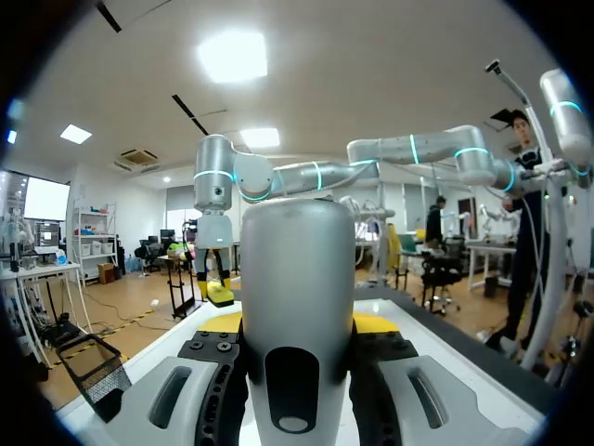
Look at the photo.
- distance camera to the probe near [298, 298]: 3 in
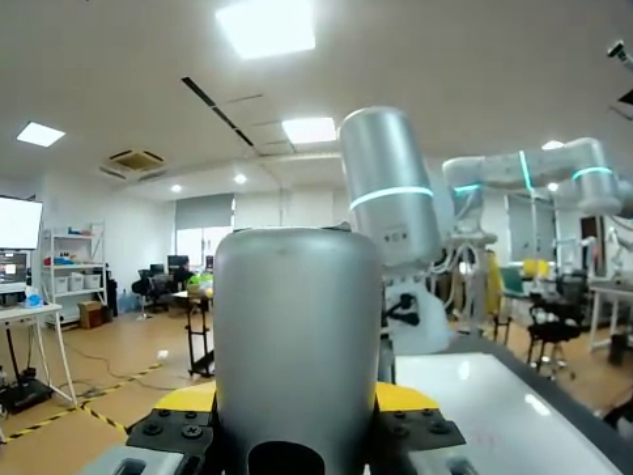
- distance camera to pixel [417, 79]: 86 in
